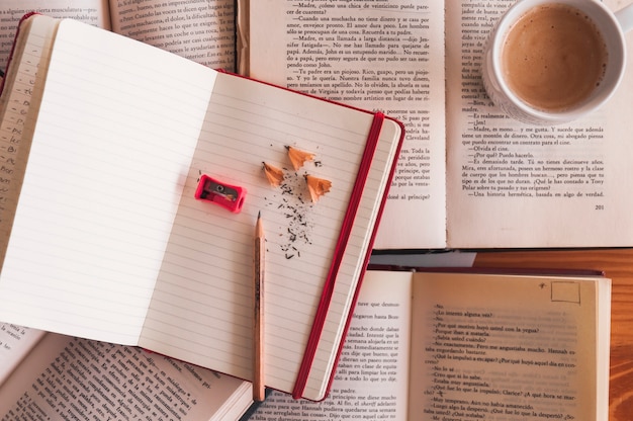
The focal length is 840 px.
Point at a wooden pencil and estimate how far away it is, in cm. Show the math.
Location: (259, 310)
Opposite edges: (259, 215), (259, 401)
Apparent size = 401 - 215 = 186 px
Actual size ~ 9.1 cm
Depth = focal length * actual size / apparent size = 840 * 9.1 / 186 = 41.1 cm
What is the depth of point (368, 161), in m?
0.413
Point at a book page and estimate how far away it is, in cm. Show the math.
Location: (287, 229)
Opposite edges: (223, 371), (311, 98)
Apparent size = sqrt((311 - 223)**2 + (371 - 98)**2) = 287 px
Actual size ~ 14.3 cm
Depth = focal length * actual size / apparent size = 840 * 14.3 / 287 = 41.9 cm
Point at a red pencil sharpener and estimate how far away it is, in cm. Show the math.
Location: (220, 193)
Opposite edges: (198, 184), (243, 202)
Apparent size = sqrt((243 - 198)**2 + (202 - 184)**2) = 48 px
Actual size ~ 2.4 cm
Depth = focal length * actual size / apparent size = 840 * 2.4 / 48 = 42.0 cm
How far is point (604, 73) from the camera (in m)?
0.425
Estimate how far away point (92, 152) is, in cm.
39.5
